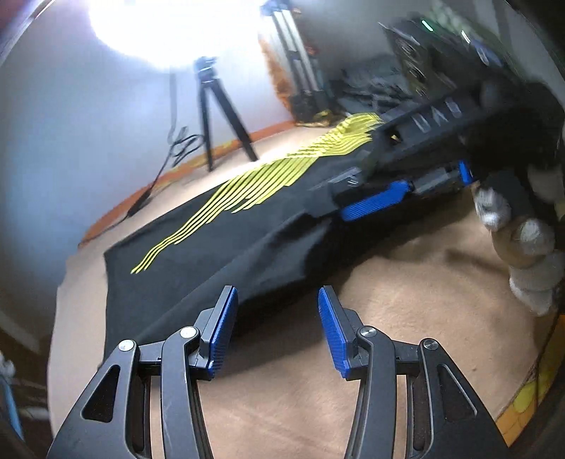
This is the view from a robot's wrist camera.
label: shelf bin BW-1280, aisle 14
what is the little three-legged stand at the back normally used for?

it's for holding a camera or similar device steady.

From where this photo was taken, how far away is point column 311, row 103, in cm?

31.3 cm

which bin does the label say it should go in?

bin BW-1280

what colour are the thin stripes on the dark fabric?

bright yellow

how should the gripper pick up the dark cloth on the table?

pinch a raised fold or an edge gently and lift slowly so it doesn't snag.

For this image, determine the depth of point column 351, row 246. Report lengths in cm.

15.7 cm

